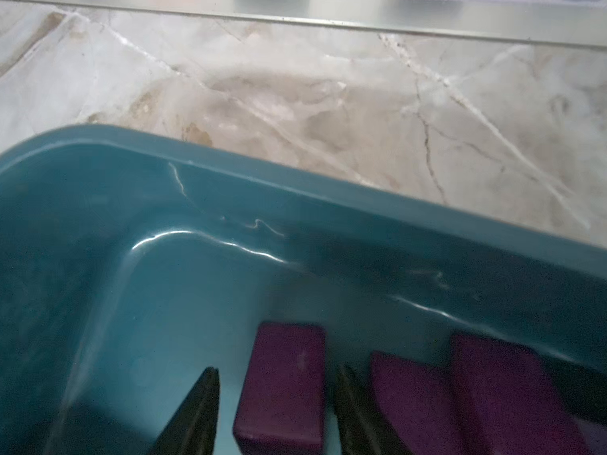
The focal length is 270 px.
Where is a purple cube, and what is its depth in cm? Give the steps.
Location: (282, 403)
Endpoints: (241, 394), (324, 398)
Size in pixels = sqrt((324 - 241)^2 + (398 - 394)^2) = 83 px
Real size: about 2.8 cm
Distance = focal length * real size / size in pixels = 270 * 2.8 / 83 = 9.1 cm
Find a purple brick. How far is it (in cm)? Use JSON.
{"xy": [410, 386], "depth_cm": 9.6}
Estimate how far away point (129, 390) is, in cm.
12.2
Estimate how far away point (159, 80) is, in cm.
15.8
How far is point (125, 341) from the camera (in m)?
0.125
